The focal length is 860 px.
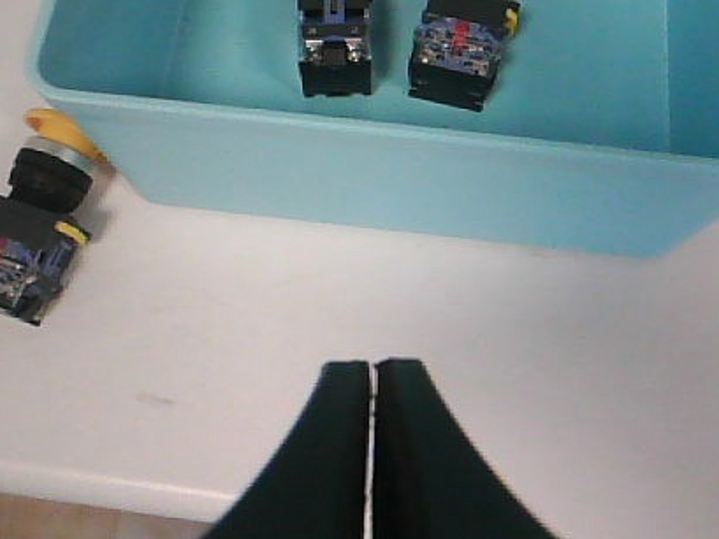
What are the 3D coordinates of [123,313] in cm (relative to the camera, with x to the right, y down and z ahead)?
(-9.3, 1.7, 34.6)

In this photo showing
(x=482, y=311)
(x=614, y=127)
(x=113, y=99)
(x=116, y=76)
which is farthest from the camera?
(x=614, y=127)

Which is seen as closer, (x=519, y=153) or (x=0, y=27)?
(x=519, y=153)

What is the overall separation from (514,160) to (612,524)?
0.148 m

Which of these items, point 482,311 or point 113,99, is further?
point 482,311

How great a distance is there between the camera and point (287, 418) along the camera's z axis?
0.336 m

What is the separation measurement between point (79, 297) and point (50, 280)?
0.056 feet

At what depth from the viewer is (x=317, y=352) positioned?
1.128ft

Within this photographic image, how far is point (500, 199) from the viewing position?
0.307m

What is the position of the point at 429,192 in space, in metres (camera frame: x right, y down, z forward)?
(0.025, -0.028, 0.307)

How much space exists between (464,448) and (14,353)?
0.288 m

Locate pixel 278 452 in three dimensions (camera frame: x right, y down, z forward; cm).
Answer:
(-0.8, 1.9, 9.0)

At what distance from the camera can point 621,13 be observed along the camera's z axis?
1.300 ft

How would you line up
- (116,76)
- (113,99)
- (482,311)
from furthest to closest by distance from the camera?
(482,311) → (116,76) → (113,99)

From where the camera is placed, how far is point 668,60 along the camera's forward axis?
38.6 cm

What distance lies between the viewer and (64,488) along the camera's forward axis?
12.92 inches

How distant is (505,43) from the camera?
0.360m

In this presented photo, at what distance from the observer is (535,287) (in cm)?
35.4

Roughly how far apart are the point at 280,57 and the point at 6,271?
0.148m

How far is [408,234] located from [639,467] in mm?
126

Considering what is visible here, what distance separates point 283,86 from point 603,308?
16.6 cm

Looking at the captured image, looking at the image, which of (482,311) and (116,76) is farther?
(482,311)

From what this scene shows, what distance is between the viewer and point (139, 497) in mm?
328
